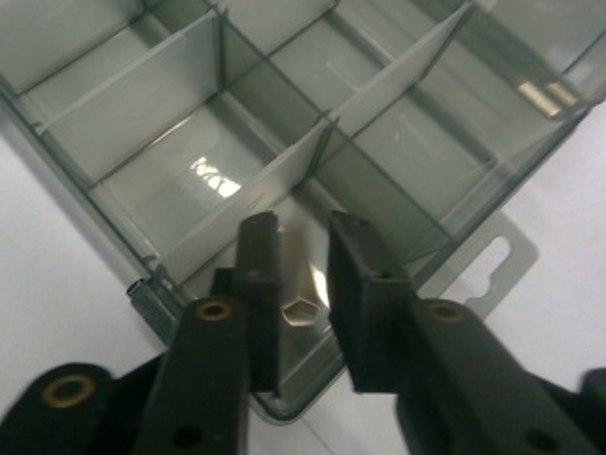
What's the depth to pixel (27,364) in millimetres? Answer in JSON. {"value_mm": 124}
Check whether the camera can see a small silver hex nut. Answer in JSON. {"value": true}
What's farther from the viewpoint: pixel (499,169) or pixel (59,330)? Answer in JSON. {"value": "pixel (499,169)"}
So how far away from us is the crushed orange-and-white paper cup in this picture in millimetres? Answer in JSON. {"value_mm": null}
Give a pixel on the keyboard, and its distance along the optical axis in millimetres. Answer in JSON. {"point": null, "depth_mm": null}
